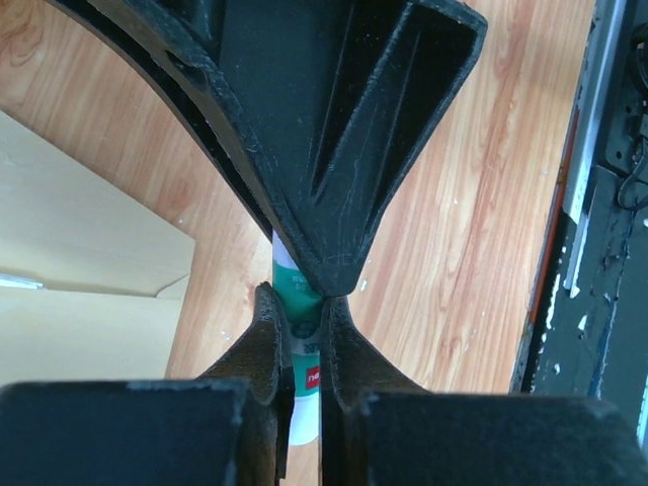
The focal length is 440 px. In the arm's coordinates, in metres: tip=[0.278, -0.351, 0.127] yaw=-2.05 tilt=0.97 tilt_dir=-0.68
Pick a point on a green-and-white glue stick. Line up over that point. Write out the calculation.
Green-and-white glue stick: at (300, 299)
Where the gripper would land: (252, 285)
Offset right in the image ≈ -0.009 m (as if seen from straight overhead; perspective puts the point's pixel right of the landing spot)
Offset up in the image ≈ 0.001 m
Image right, in the arm's axes = (cos(yaw), sin(yaw)) = (cos(-2.05), sin(-2.05)) = (-0.461, -0.887)
Image up, in the arm's axes = (-sin(yaw), cos(yaw)) = (0.887, -0.461)
Move = offset right × image right + offset up × image up = -0.009 × (-0.461, -0.887) + 0.001 × (0.887, -0.461) = (0.005, 0.008) m
Goal = tip + move = (0.278, -0.351) + (0.005, 0.008) = (0.283, -0.343) m
Distance to move = √(0.005² + 0.008²) = 0.009 m
Already lined up (within 0.02 m)? 0.009 < 0.02, so yes
